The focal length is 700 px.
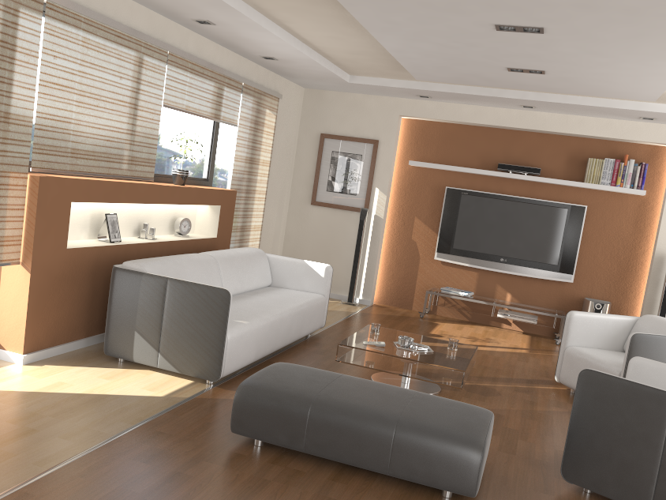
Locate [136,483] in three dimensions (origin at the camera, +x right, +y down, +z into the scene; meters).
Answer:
(-0.86, 1.02, 3.03)

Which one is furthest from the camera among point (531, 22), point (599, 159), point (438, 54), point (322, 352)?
point (599, 159)

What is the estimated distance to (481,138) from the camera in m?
8.33

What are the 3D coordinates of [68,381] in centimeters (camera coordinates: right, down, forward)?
(-161, 80, 419)

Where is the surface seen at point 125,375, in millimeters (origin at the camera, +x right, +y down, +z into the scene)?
(-1346, 812, 4478)

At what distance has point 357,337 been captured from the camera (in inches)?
206

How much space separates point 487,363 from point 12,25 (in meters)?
4.63

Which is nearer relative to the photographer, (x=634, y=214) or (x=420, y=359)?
(x=420, y=359)

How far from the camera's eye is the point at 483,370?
609 centimetres

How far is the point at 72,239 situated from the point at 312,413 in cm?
258

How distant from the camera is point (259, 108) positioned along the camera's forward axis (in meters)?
7.44

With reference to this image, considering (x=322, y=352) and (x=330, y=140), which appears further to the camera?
(x=330, y=140)

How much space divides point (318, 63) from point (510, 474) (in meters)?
4.32

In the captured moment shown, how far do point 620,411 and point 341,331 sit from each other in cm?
358

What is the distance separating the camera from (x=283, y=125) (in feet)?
27.0

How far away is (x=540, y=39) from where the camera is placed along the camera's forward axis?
4581 millimetres

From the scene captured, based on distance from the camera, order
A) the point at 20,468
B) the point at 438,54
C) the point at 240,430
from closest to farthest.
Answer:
the point at 20,468
the point at 240,430
the point at 438,54

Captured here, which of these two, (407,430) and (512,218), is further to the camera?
(512,218)

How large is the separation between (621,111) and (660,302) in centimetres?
204

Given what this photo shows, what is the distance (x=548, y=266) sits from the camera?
8.09 metres

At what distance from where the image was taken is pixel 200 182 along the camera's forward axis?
6943 millimetres

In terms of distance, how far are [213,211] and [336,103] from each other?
2570 mm

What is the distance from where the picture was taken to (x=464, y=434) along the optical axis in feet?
10.9
